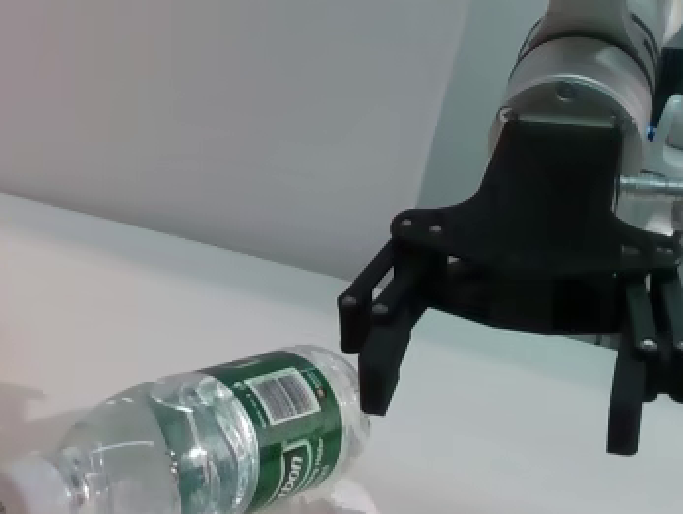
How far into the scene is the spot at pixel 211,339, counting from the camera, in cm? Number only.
66.5
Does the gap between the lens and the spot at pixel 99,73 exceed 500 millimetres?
yes
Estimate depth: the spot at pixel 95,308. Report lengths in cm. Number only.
67.0
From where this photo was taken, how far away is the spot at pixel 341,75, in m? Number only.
0.809
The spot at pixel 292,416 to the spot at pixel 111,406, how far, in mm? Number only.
74
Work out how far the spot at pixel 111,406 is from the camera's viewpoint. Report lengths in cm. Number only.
43.5
